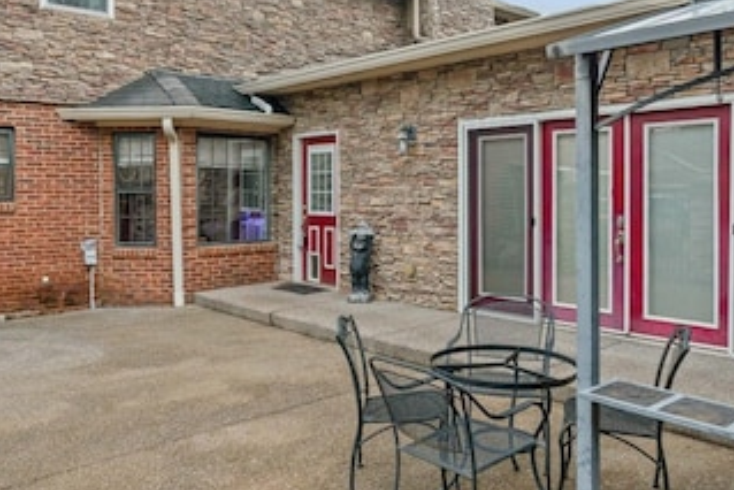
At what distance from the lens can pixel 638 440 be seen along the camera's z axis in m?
4.35

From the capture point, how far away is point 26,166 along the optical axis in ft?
26.6

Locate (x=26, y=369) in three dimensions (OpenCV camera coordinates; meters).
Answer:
(-3.06, 1.08, 5.91)

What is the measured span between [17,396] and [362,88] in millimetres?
5235

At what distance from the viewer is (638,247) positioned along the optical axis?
234 inches

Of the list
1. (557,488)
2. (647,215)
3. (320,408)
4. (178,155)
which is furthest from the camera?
(178,155)

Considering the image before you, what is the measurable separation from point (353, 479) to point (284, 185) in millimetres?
6645

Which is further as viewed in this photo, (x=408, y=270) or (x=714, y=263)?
(x=408, y=270)

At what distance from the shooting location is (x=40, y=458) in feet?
13.1

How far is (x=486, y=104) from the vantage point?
6.90 m

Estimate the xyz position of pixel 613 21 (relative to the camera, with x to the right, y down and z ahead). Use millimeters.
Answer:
(2143, -1962, 5458)

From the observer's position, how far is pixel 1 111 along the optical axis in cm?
786

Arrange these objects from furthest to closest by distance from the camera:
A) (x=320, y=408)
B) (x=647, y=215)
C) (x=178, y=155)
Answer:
(x=178, y=155), (x=647, y=215), (x=320, y=408)

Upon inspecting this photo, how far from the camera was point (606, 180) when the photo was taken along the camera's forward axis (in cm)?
607

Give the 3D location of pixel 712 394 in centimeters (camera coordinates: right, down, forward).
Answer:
(232, 98, 450)

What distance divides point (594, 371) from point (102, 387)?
4.28 meters

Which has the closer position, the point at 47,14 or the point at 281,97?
the point at 47,14

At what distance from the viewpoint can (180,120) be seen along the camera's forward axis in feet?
27.6

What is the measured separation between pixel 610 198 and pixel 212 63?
6406 mm

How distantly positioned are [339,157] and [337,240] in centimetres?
114

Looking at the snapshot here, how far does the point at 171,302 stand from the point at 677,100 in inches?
259

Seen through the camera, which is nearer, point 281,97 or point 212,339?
point 212,339

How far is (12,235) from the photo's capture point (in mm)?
8061
